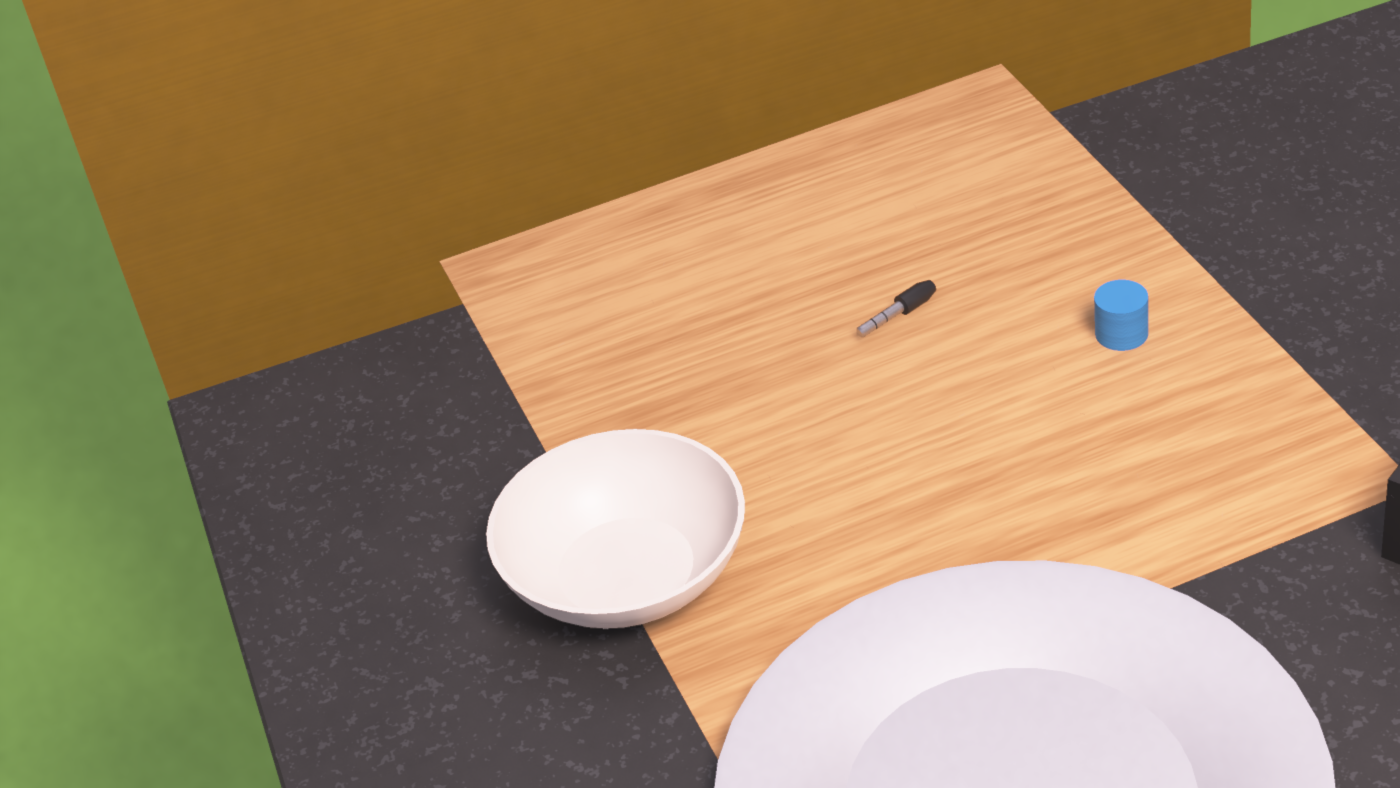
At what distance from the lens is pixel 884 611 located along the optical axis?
3.558 ft

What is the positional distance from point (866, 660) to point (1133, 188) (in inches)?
14.87

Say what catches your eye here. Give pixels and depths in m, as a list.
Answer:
- cylinder (1121,315): 1.202 m

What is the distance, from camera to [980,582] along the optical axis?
3.575ft

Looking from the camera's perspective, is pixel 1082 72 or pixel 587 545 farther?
pixel 1082 72

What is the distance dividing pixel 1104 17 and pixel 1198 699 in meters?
0.833

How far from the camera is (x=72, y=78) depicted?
149.5cm

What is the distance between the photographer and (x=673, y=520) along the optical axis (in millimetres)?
1159

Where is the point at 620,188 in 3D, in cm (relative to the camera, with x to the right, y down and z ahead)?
(-5.6, -14.6, 169.3)

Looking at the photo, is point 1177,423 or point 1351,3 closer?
point 1177,423

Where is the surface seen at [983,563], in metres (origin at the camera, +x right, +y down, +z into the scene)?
(0.130, 0.078, 1.096)

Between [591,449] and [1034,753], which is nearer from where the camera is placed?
[1034,753]

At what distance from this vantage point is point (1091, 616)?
1.070m

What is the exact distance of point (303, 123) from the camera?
1572 millimetres

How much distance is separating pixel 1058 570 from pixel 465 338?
1.223ft

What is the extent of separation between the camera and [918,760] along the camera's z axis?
1031 millimetres

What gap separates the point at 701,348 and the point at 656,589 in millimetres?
179

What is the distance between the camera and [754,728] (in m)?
1.042
